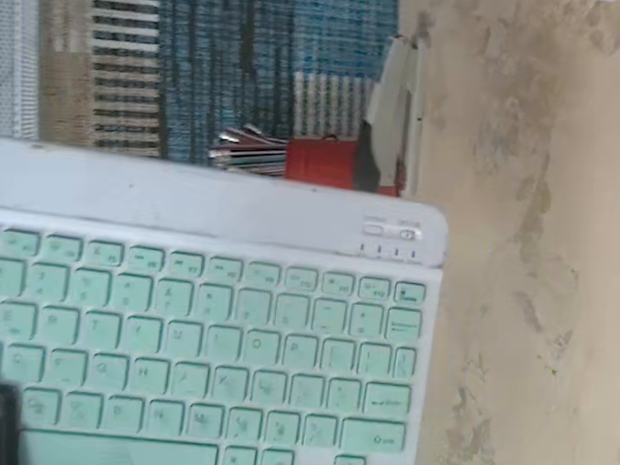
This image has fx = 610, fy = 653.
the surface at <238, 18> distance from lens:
0.726 m
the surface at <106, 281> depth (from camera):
0.308 m
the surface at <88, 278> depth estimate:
0.309 m
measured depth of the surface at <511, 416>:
0.411 m
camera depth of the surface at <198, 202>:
0.303 m
